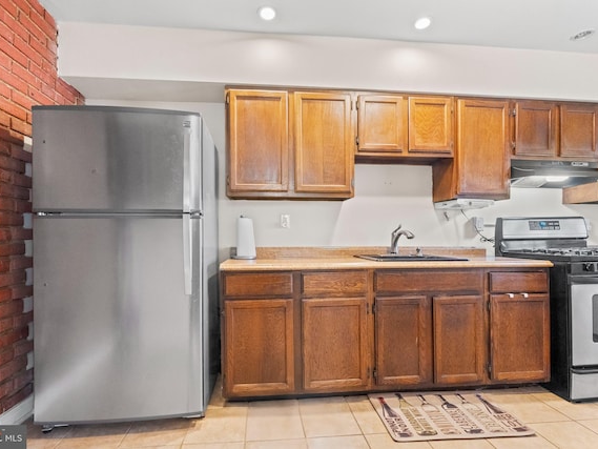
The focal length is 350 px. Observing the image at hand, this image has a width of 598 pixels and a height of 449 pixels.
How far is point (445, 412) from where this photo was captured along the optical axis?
2081mm

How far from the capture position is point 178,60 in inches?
94.2

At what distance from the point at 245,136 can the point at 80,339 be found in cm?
159

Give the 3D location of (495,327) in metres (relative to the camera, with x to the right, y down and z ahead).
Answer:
(1.28, 0.67, 2.32)

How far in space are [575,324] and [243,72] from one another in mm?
2740

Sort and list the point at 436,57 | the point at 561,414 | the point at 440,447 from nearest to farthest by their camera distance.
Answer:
the point at 440,447, the point at 561,414, the point at 436,57

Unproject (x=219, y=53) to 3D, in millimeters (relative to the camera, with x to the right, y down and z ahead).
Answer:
(-555, -1190, 2428)

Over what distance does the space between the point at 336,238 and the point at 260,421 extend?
1447 millimetres

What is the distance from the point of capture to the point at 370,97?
259 centimetres

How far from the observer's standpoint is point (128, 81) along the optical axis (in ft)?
7.84

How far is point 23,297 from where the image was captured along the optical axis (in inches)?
78.0

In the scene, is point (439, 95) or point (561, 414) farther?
point (439, 95)

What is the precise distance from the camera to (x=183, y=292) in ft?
6.25

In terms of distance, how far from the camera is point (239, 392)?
83.6 inches

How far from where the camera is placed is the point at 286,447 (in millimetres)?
1759

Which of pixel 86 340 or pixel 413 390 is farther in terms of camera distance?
pixel 413 390

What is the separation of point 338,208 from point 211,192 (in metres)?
1.07

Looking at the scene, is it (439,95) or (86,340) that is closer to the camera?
(86,340)

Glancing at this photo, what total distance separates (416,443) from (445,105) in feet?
7.32

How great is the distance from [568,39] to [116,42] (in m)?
3.20

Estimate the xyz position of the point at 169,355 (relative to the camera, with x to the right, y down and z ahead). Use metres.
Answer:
(-0.71, 0.72, 1.90)

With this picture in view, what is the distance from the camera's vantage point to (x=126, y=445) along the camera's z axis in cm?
177

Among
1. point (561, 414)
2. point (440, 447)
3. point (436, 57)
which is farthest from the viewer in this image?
point (436, 57)
